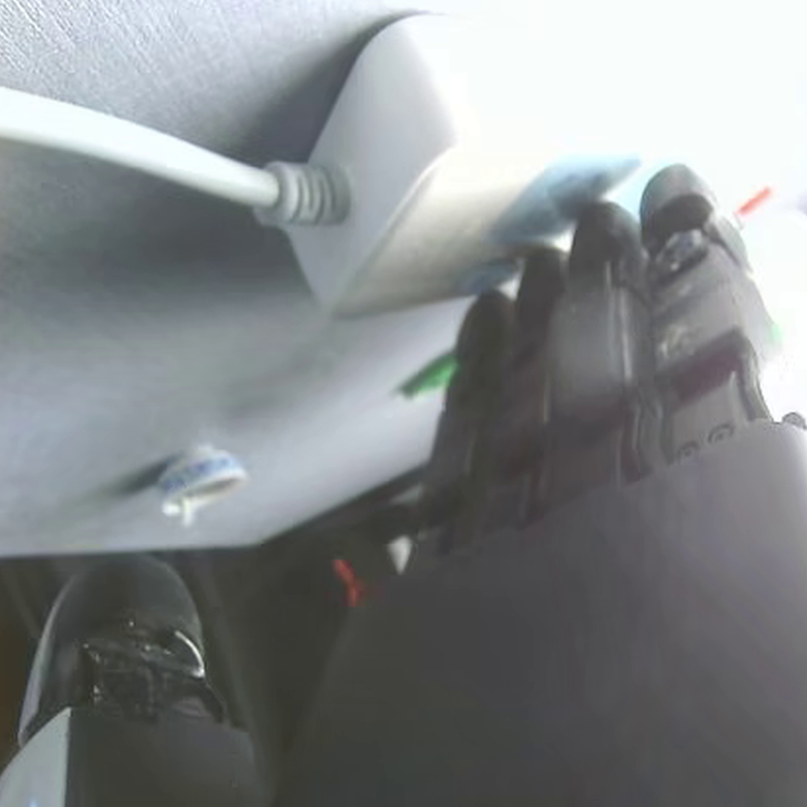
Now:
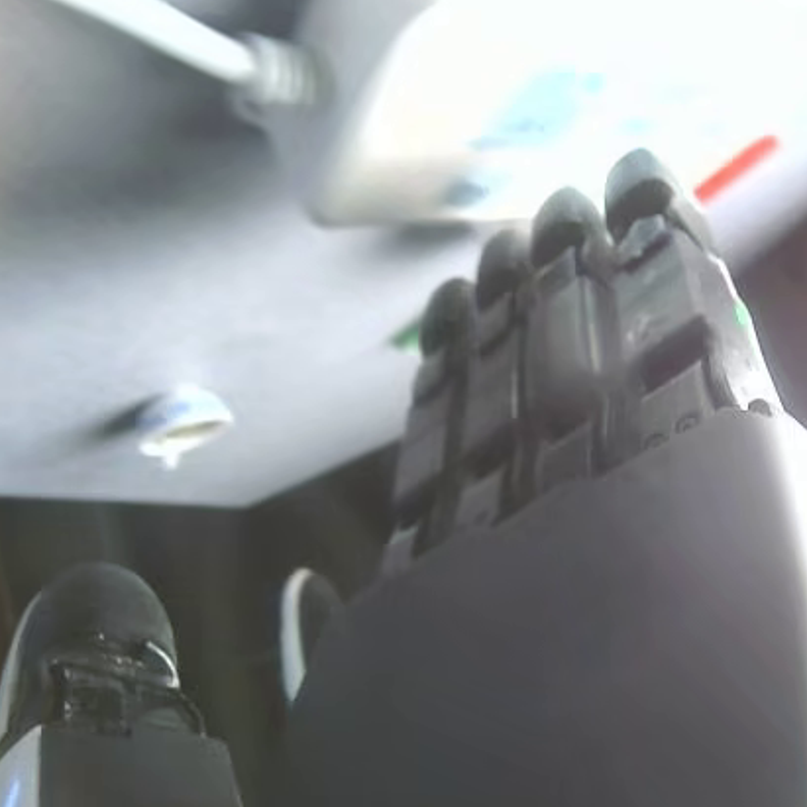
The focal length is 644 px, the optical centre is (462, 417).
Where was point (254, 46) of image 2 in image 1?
[274, 172]
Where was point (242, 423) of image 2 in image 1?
[255, 475]
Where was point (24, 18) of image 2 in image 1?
[62, 157]
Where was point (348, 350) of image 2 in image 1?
[357, 401]
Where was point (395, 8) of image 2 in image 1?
[408, 140]
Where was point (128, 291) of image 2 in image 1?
[150, 370]
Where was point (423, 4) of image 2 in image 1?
[434, 139]
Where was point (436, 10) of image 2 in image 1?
[447, 144]
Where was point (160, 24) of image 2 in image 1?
[192, 165]
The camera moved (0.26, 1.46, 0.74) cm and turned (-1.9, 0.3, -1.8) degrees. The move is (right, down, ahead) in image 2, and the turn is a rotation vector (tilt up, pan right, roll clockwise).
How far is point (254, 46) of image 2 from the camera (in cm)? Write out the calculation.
In image 1: (274, 172)
Lens distortion: small
Without the rotation = (274, 172) rotated by (1.9, -0.3, 1.8) degrees = (276, 141)
Shift in y = 141 - 46 = 95 px
Pixels from centre = 141 - 417 = -276 px
Depth = (focal length * move down - pixels from centre * move ahead) / shift = (644 * 1.46 - (-276) * 0.74) / 95 = (940.24 - (-204.24)) / 95 = 1144.48 / 95 = 12.0 cm
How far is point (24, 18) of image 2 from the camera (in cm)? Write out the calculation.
In image 1: (62, 157)
Lens distortion: small
Without the rotation = (62, 157) rotated by (1.9, -0.3, 1.8) degrees = (60, 118)
Shift in y = 118 - 18 = 100 px
Pixels from centre = 118 - 417 = -299 px
Depth = (focal length * move down - pixels from centre * move ahead) / shift = (644 * 1.46 - (-299) * 0.74) / 100 = (940.24 - (-221.26)) / 100 = 1161.5 / 100 = 11.6 cm
